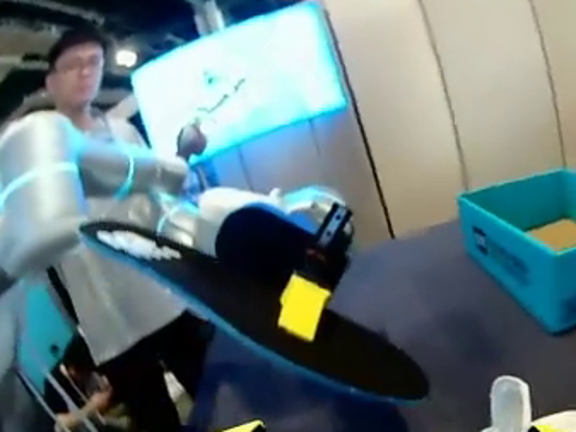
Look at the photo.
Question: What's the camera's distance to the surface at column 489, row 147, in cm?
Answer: around 208.2 centimeters

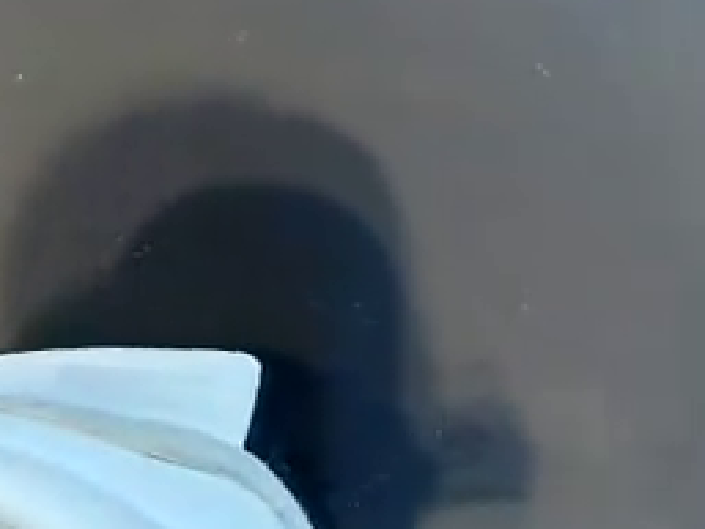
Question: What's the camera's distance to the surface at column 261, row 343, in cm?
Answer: around 13.8 centimeters

